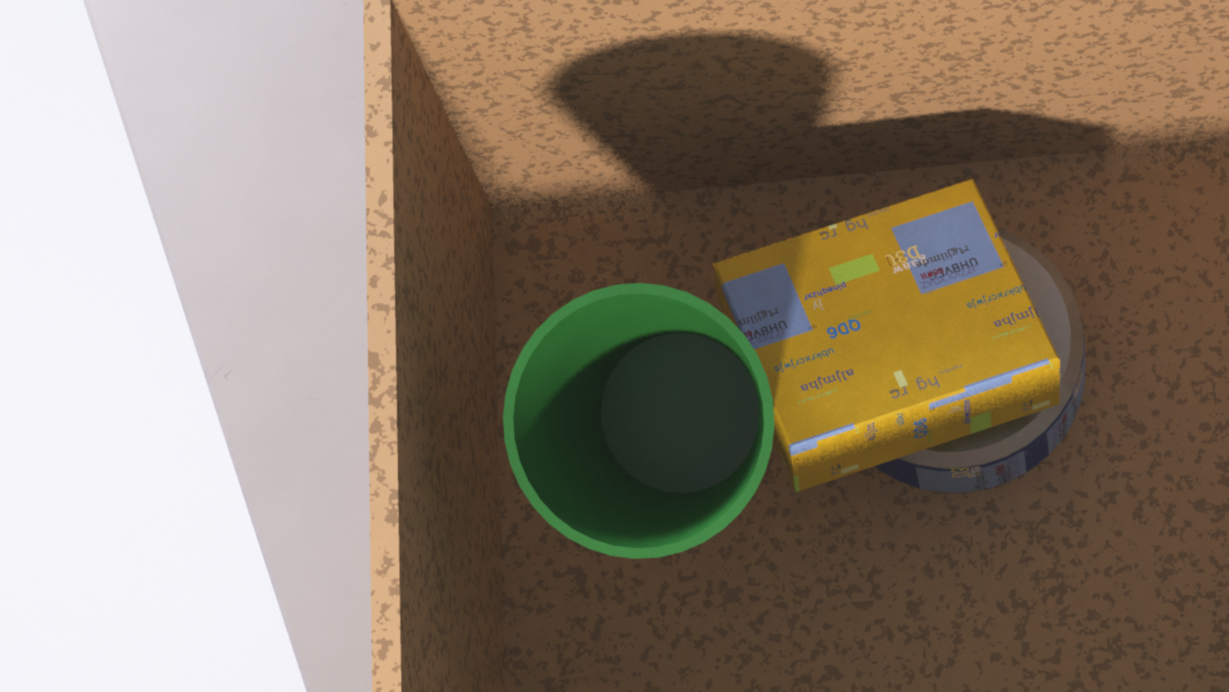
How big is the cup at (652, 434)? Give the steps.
Actual size ≈ 7.9 cm
Opposite edges: (542, 324), (735, 517)
Size in pixels = √((735 − 542)² + (517 − 324)²) = 273 px
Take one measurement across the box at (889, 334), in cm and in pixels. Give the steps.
Actual size ≈ 7.8 cm
Opposite edges: (851, 219), (927, 448)
Size in pixels = √((927 − 851)² + (448 − 219)²) = 241 px
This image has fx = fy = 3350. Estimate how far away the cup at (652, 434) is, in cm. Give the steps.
Depth = focal length × actual size / size in pixels = 3350 × 7.9 / 273 = 96.9 cm
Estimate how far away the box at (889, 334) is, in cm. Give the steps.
Depth = focal length × actual size / size in pixels = 3350 × 7.8 / 241 = 108.4 cm
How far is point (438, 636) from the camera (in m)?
0.991
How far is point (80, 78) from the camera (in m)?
2.018
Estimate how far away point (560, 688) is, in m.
1.097
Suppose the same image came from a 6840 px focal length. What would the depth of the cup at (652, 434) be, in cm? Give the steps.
Depth = focal length × actual size / size in pixels = 6840 × 7.9 / 273 = 197.9 cm
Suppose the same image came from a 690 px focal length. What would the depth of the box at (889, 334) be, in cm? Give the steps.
Depth = focal length × actual size / size in pixels = 690 × 7.8 / 241 = 22.3 cm
